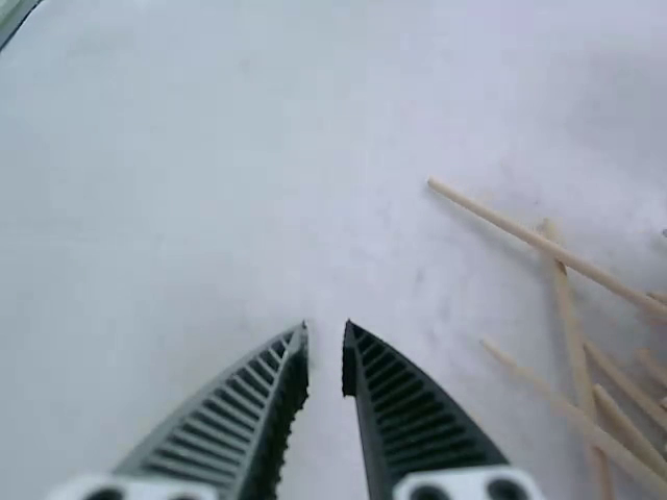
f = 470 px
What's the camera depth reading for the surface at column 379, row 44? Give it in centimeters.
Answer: 27.9 cm
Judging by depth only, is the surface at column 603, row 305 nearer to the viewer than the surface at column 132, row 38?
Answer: Yes
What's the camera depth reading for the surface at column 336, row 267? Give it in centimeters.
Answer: 21.5 cm
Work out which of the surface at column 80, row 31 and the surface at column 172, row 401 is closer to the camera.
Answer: The surface at column 172, row 401
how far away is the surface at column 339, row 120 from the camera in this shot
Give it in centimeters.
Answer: 25.8 cm
